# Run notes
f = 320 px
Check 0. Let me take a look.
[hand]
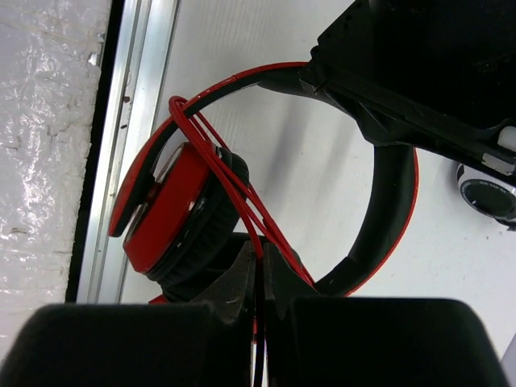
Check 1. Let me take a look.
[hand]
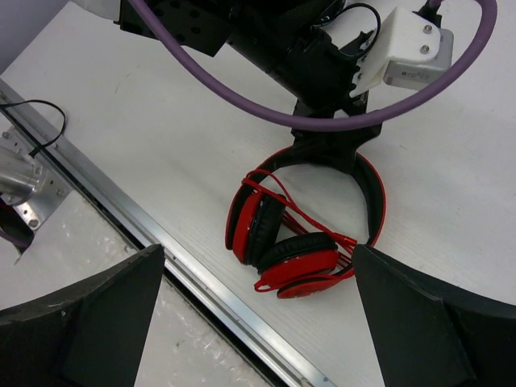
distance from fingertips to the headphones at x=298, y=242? 0.165 m
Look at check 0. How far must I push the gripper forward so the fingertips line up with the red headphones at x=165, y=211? 0.020 m
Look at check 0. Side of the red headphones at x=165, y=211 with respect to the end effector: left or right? left
